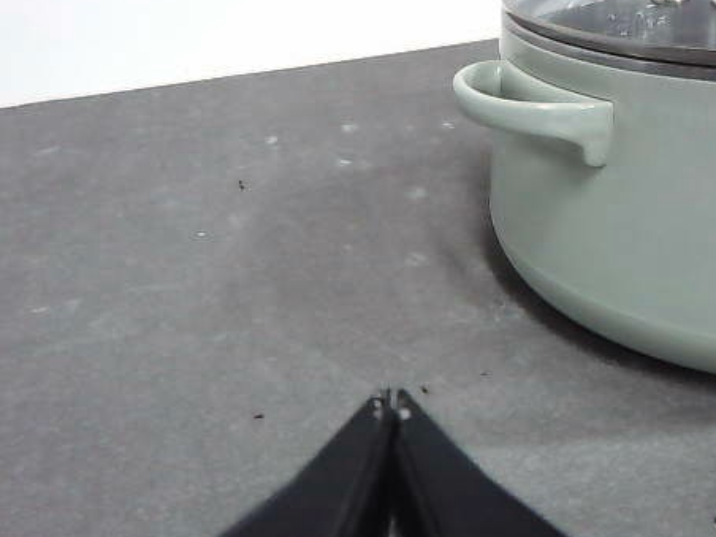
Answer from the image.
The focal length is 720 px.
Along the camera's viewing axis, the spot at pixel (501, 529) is 3.2 in out.
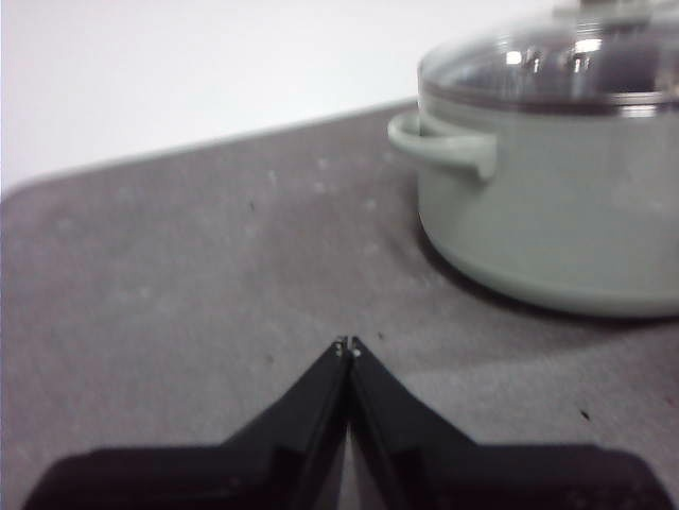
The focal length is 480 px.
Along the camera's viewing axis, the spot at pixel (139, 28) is 25.4 in out.
